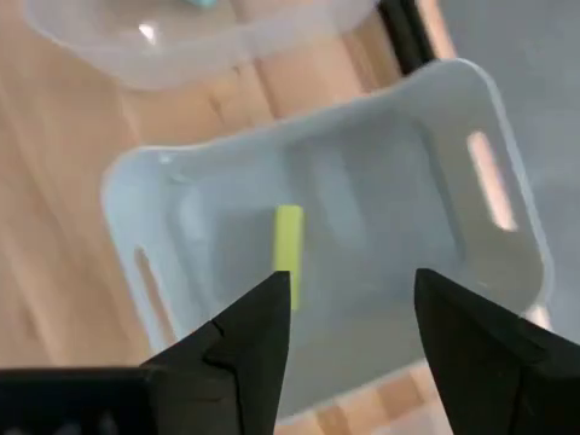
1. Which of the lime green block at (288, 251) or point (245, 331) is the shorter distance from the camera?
Going with point (245, 331).
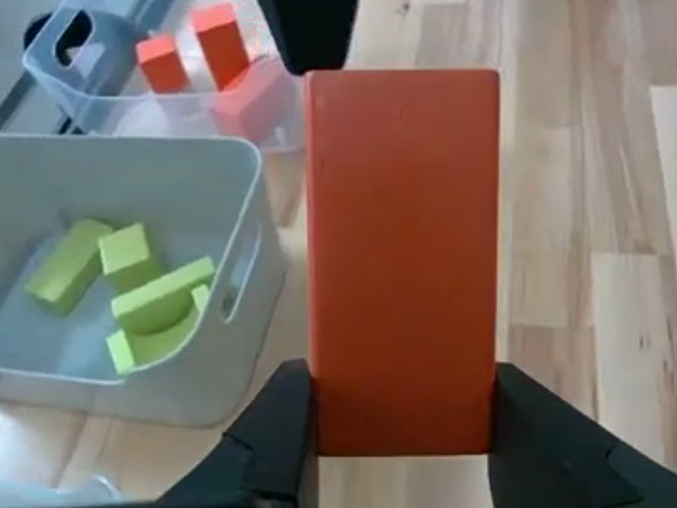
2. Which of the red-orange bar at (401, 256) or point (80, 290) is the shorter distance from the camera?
Going with the red-orange bar at (401, 256).
